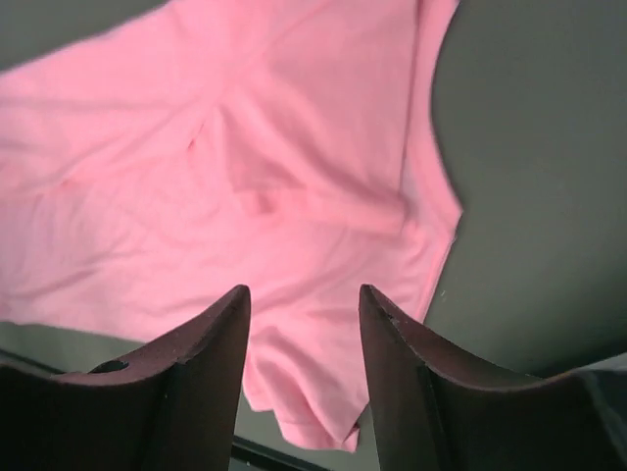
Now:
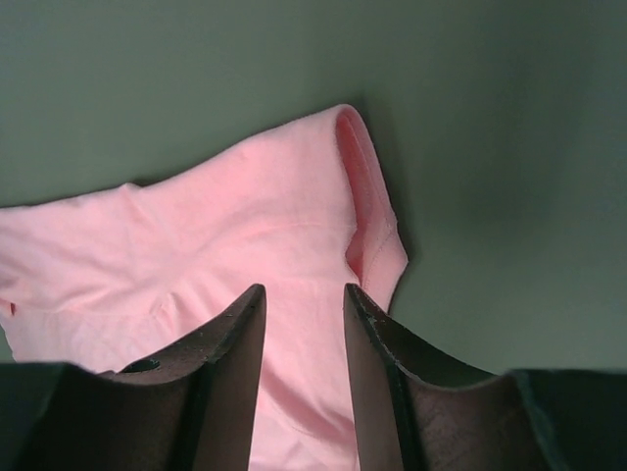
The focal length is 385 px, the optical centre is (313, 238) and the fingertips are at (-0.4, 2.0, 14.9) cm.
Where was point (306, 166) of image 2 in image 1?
out of view
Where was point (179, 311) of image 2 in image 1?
[226, 125]
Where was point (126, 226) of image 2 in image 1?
[169, 46]
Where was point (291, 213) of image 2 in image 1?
out of view
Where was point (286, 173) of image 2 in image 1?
out of view
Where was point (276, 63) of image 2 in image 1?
out of view
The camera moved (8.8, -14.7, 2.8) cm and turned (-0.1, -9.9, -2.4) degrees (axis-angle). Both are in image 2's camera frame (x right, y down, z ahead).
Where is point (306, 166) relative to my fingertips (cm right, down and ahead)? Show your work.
Match in image 1: out of view, so can't triangulate
Depth by eye ≈ 18.1 cm
Right of the camera = (x - centre x) × depth / focal length = (306 - 313) × 18.1 / 385 = -0.3 cm
Down from the camera = (y - centre y) × depth / focal length = (166 - 238) × 18.1 / 385 = -3.4 cm
From the fingertips = (right, down, depth) - fingertips = (-0.3, -3.4, 18.1) - (-0.4, 2.0, 14.9) = (0.1, -5.4, 3.2) cm
Would closing now pinch that exact spot? no
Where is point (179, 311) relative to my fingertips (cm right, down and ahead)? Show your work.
Match in image 1: (226, 125)
Lens distortion: small
Without the rotation = (226, 125) rotated by (0.1, 9.9, 2.4) degrees = (299, 125)
Disparity in y = 125 - 311 = -186 px
Pixels from centre = 125 - 238 = -113 px
Depth = (focal length × move down - pixels from centre × move ahead) / disparity = (385 × (-14.7) - (-113) × 2.8) / (-186) = (-5659.5 - (-316.4)) / (-186) = -5343.1 / (-186) = 28.7 cm
Right of the camera = (x - centre x) × depth / focal length = (179 - 313) × 28.7 / 385 = -10.0 cm
Down from the camera = (y - centre y) × depth / focal length = (311 - 238) × 28.7 / 385 = 5.4 cm
From the fingertips = (right, down, depth) - fingertips = (-10.0, 5.4, 28.7) - (-0.4, 2.0, 14.9) = (-9.6, 3.4, 13.8) cm
Would closing now pinch that exact spot? no
